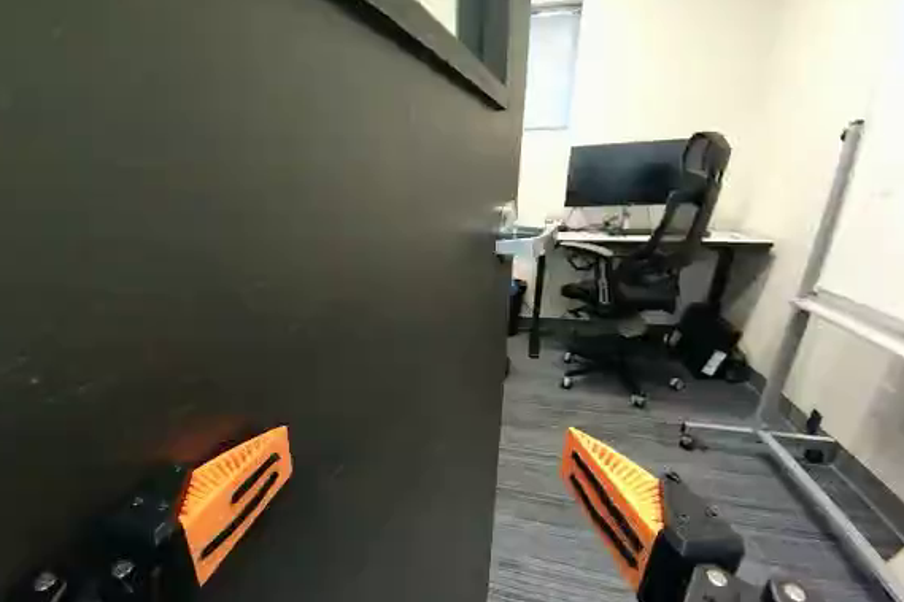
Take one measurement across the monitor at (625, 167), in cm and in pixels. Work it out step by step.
True span ~ 35.1 cm
Endpoints: (625, 144), (627, 204)
Span in the image = sqrt((627 - 625)**2 + (204 - 144)**2) = 60 px
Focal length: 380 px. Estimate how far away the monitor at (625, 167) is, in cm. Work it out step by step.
Depth = focal length * true span / span in the image = 380 * 35.1 / 60 = 222.3 cm
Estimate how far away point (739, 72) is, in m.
2.159
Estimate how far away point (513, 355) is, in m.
2.636
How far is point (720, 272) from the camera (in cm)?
243.9
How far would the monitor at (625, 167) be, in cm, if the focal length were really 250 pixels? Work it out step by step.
Depth = focal length * true span / span in the image = 250 * 35.1 / 60 = 146.2 cm
